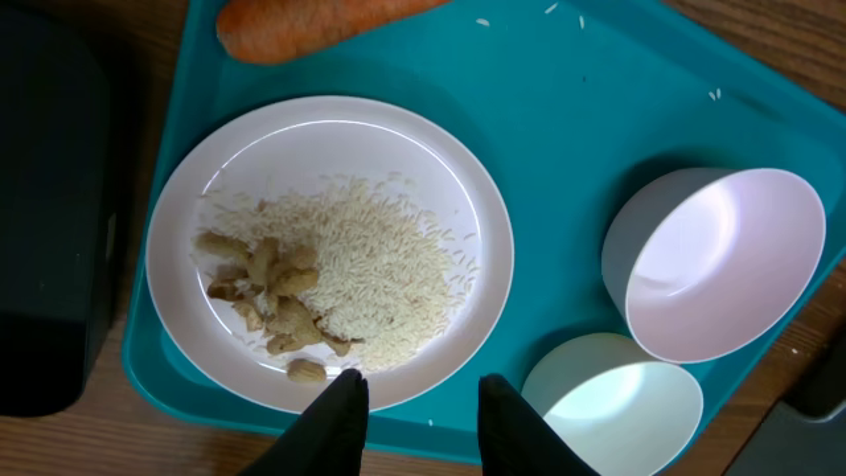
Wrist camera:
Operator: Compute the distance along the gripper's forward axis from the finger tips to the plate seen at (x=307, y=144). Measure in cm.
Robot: About 13.8 cm along the axis.
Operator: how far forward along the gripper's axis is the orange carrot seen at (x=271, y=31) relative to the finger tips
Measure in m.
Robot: 0.115 m more.
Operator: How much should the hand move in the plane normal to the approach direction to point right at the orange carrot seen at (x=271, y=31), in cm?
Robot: You'd move 5.9 cm to the left and 7.2 cm up.
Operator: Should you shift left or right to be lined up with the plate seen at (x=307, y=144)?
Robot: I'm going with left.
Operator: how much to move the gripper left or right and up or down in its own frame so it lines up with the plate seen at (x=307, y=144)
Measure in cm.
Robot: To line the gripper up with the plate seen at (x=307, y=144) in its own frame, it should move 5.6 cm to the left and 2.1 cm up.
